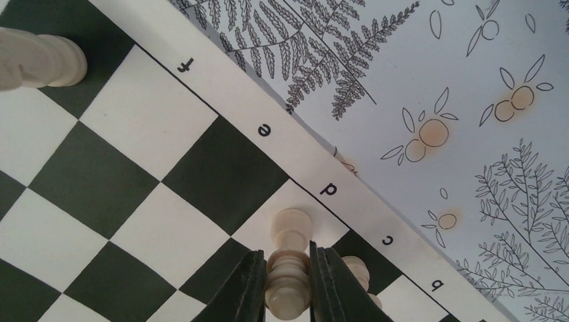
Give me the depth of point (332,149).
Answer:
117 mm.
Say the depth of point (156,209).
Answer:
119 mm.
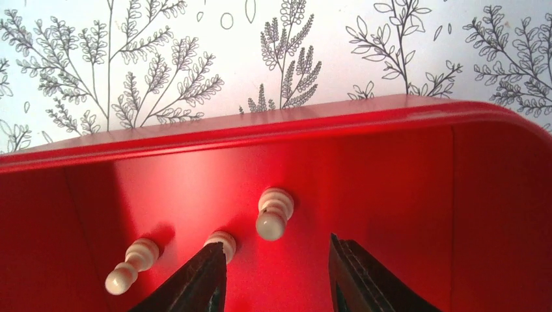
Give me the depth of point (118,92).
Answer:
130 mm.
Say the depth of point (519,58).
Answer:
109 mm.
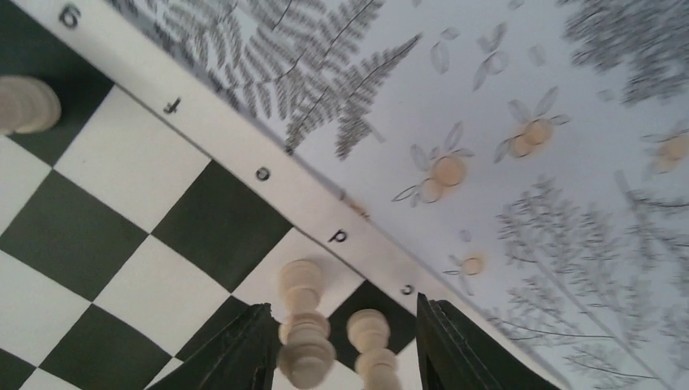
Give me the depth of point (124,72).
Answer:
110 mm.
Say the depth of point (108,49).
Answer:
107 mm.
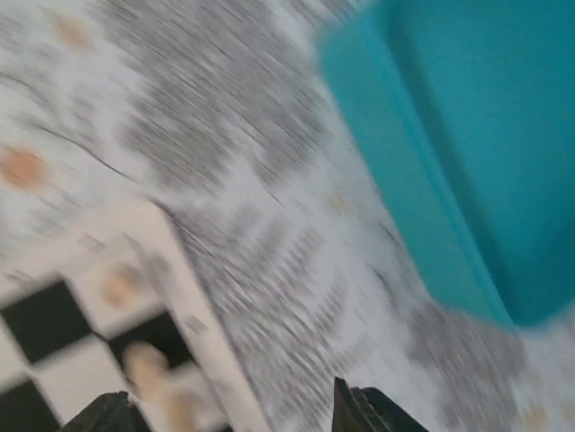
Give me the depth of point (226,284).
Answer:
257 mm.
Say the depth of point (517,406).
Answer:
326 mm.
